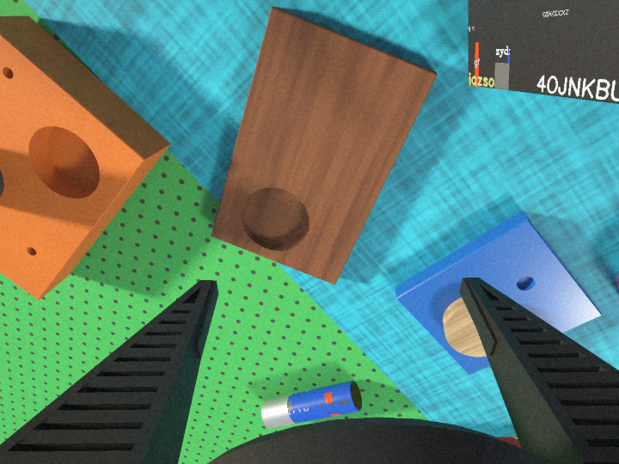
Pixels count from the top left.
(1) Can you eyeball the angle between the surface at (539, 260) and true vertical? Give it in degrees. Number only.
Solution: 90
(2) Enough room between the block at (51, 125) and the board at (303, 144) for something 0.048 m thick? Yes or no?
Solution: no
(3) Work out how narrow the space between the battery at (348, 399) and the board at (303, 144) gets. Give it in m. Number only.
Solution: 0.075
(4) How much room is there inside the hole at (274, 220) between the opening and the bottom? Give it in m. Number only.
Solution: 0.006
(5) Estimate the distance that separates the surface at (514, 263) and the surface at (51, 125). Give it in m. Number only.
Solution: 0.221
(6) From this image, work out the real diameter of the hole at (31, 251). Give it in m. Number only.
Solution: 0.005
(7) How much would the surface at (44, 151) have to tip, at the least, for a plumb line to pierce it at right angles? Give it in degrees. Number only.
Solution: 89
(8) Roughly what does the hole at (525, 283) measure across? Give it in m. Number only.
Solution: 0.008
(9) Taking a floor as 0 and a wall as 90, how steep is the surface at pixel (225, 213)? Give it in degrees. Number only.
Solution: 0
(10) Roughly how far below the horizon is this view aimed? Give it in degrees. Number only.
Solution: 60
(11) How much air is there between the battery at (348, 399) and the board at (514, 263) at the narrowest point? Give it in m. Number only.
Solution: 0.064
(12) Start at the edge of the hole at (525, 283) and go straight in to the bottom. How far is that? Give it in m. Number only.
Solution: 0.003
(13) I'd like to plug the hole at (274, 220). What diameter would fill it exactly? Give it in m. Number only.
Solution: 0.035
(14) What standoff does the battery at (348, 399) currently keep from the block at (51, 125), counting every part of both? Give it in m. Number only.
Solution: 0.148
